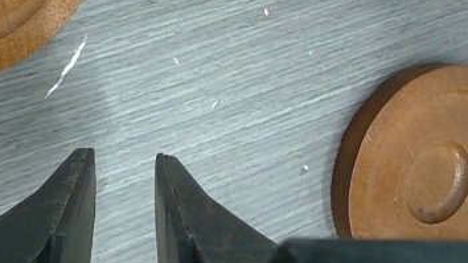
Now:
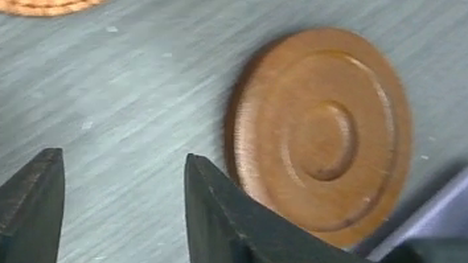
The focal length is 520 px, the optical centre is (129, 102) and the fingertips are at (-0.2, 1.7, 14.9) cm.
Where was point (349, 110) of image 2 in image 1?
out of view
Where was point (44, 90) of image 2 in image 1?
[183, 57]
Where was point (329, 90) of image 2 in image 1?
[457, 132]
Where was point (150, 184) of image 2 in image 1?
[256, 179]
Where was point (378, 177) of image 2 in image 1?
out of view
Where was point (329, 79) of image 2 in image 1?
[461, 120]
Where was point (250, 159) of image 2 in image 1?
[361, 181]
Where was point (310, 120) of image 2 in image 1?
[427, 157]
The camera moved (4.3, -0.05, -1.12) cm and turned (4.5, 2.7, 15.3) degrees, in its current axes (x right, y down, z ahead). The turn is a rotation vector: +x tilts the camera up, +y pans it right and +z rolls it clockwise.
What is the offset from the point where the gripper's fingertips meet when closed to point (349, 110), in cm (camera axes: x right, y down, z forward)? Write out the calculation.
Match in image 1: out of view, so can't triangulate
Estimated depth ≈ 26.2 cm
Right of the camera = (x - centre x) · depth / focal length = (349 - 129) · 26.2 / 520 = 11.1 cm
Down from the camera = (y - centre y) · depth / focal length = (110 - 102) · 26.2 / 520 = 0.4 cm
Offset = (right, down, depth) - fingertips = (11.1, 0.4, 26.2) - (-0.2, 1.7, 14.9) = (11.3, -1.3, 11.3) cm
Is that point where the fingertips would close? no
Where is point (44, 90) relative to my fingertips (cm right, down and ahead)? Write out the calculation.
Match in image 1: (183, 57)
Lens distortion: small
Corrected for the turn = (183, 57) rotated by (-4.5, -2.7, -15.3) degrees = (150, 88)
Disparity in x = 150 - 44 = 106 px
Pixels from centre = 150 - 129 = 21 px
Depth = (focal length · move right - pixels from centre · move ahead) / disparity = (520 · 4.3 - 21 · (-1.12)) / 106 = (2236 - (-23.52)) / 106 = 2259.52 / 106 = 21.3 cm
Right of the camera = (x - centre x) · depth / focal length = (44 - 129) · 21.3 / 520 = -3.5 cm
Down from the camera = (y - centre y) · depth / focal length = (90 - 102) · 21.3 / 520 = -0.5 cm
Offset = (right, down, depth) - fingertips = (-3.5, -0.5, 21.3) - (-0.2, 1.7, 14.9) = (-3.3, -2.2, 6.4) cm
Is that point where the fingertips would close? no
